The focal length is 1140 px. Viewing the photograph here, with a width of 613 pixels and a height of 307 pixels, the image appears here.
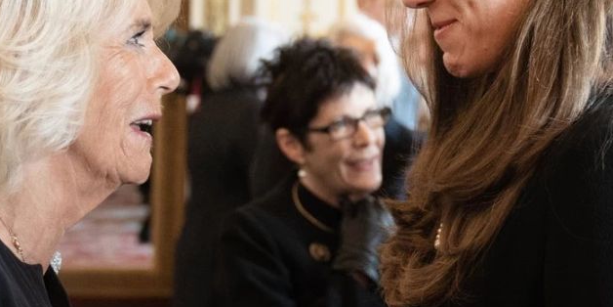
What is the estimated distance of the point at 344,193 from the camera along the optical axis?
3.09 meters

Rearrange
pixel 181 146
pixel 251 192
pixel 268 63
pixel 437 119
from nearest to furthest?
pixel 437 119, pixel 268 63, pixel 251 192, pixel 181 146

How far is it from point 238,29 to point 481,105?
10.7 feet

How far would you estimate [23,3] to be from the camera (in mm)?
1560

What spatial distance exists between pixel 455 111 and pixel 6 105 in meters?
0.82

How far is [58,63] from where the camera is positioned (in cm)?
158

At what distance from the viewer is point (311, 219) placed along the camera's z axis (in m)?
3.04

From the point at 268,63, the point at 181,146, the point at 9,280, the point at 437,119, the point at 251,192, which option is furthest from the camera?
the point at 181,146

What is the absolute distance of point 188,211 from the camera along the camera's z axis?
485cm

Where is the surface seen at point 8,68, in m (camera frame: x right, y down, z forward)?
(-0.40, -0.11, 1.52)

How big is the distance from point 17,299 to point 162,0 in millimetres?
607

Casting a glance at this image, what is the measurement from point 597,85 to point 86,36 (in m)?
0.74

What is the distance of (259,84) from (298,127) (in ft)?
4.70

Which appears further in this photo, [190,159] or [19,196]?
[190,159]

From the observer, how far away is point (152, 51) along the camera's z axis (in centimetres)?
176

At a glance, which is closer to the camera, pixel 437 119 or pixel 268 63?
pixel 437 119

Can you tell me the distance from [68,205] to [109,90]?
0.59ft

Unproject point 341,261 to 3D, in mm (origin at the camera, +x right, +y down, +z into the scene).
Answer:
(87, 271, 2860)

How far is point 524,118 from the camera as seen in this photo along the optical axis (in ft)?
5.53

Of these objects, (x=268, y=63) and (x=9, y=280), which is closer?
(x=9, y=280)

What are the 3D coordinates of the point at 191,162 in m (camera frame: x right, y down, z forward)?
(-0.48, 0.04, 4.77)

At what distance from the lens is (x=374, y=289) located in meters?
2.89

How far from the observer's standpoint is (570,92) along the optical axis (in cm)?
164
